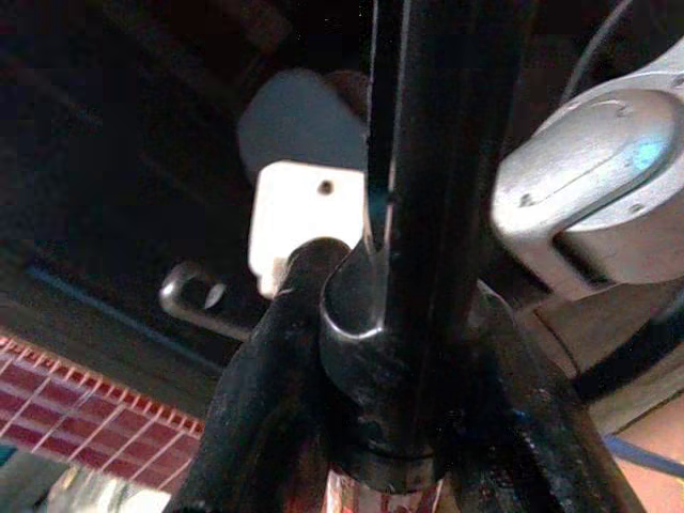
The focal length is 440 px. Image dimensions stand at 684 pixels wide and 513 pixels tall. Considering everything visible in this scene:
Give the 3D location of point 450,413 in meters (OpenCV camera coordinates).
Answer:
(0.016, 0.024, 0.064)

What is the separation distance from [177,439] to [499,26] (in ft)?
2.45

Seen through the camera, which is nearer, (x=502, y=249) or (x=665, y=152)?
(x=665, y=152)

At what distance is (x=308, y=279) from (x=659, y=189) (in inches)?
4.96

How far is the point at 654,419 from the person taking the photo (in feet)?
2.73

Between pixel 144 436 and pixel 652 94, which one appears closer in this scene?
pixel 652 94

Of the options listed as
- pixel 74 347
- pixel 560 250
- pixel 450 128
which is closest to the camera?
pixel 450 128

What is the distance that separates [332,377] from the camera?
63 millimetres

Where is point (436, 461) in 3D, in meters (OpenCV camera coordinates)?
(0.014, 0.033, 0.068)

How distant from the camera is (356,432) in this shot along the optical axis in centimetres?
6.6

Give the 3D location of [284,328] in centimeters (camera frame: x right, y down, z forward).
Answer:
(-0.9, 1.1, 6.5)

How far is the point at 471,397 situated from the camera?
0.06 metres

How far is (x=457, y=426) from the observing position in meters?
0.07

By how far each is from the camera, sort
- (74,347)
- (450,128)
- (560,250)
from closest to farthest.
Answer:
(450,128), (560,250), (74,347)

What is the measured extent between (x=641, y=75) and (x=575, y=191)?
51mm

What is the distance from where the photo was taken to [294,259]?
0.10 metres

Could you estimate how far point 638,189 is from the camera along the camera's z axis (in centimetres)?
14.4

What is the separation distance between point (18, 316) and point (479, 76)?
694 millimetres

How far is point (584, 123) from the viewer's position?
165 mm

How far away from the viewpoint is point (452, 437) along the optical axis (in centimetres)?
6.6

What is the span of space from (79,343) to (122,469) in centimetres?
23.4

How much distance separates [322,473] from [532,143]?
160 millimetres

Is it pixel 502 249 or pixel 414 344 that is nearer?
pixel 414 344
